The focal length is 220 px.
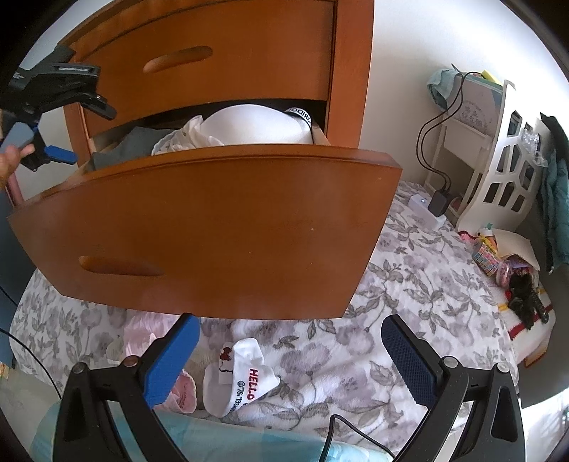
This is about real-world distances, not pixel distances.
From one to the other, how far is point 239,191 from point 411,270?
39.3cm

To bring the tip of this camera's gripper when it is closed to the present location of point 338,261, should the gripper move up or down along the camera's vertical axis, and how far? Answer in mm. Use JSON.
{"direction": "up", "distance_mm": 30}

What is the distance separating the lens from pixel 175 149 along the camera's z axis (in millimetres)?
202

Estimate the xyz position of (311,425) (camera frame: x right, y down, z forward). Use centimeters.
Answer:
(2.9, 21.6, 20.4)

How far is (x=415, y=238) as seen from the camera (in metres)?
0.444

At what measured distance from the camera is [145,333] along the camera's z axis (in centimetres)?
20.3

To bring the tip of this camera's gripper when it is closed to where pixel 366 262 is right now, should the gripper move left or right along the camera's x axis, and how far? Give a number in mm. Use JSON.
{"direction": "right", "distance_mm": 49}

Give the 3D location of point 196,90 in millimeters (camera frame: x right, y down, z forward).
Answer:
(-113, -199, 199)

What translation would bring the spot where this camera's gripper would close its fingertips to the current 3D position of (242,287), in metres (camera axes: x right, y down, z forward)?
(-0.033, -0.011, 0.019)

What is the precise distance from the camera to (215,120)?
20.3 centimetres

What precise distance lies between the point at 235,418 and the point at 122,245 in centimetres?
22.0

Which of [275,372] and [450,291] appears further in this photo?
[450,291]

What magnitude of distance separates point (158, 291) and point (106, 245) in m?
0.058

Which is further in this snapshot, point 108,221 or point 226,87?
point 226,87

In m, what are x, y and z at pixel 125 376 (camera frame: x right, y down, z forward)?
(-0.059, 0.046, 0.052)

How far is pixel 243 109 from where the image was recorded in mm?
206

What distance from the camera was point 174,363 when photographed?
7.8cm

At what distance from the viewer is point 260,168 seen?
88 mm

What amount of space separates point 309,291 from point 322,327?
0.569 feet

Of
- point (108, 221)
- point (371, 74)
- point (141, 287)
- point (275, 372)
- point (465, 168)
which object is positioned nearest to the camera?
point (108, 221)

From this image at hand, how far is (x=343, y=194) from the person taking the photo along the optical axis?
98mm

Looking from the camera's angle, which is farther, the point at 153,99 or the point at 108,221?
the point at 153,99

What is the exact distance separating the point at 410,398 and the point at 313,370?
15.1 cm

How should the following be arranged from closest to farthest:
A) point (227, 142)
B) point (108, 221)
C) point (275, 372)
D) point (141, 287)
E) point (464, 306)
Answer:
point (108, 221)
point (141, 287)
point (227, 142)
point (275, 372)
point (464, 306)

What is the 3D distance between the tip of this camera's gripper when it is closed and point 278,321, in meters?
0.193

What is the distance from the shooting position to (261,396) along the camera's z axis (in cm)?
23.0

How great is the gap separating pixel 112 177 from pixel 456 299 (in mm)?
508
